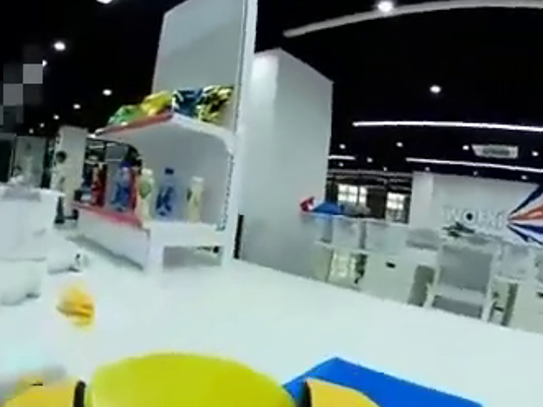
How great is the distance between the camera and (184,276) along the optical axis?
1.107 meters

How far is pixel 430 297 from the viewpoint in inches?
86.79

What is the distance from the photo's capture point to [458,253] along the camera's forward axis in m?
2.111

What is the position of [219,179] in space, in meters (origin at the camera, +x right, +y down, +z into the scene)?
(-0.206, -0.094, 1.358)

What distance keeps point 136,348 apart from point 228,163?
915mm

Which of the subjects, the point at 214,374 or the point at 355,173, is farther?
the point at 355,173

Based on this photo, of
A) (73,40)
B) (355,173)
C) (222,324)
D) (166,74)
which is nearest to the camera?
(222,324)

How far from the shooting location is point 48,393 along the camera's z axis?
0.237 feet

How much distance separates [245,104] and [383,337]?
102.2 cm

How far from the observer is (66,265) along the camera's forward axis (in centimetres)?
91.3

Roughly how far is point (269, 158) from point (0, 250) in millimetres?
2444

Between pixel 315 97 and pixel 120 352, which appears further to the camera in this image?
pixel 315 97

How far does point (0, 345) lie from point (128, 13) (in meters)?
3.716

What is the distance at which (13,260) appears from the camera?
876 millimetres

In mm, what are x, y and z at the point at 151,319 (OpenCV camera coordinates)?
(-247, 248, 676)

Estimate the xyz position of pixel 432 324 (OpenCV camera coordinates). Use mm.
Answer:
(477, 329, 877)

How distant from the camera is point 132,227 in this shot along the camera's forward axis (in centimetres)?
113.7

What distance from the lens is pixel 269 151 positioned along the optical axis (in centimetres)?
308.0

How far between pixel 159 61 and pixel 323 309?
1557 millimetres

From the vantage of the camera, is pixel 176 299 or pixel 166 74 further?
pixel 166 74

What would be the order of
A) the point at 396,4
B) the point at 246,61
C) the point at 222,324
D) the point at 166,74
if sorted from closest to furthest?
the point at 222,324 < the point at 246,61 < the point at 166,74 < the point at 396,4

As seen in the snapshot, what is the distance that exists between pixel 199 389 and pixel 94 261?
1163mm

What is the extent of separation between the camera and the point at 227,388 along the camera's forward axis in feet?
0.313
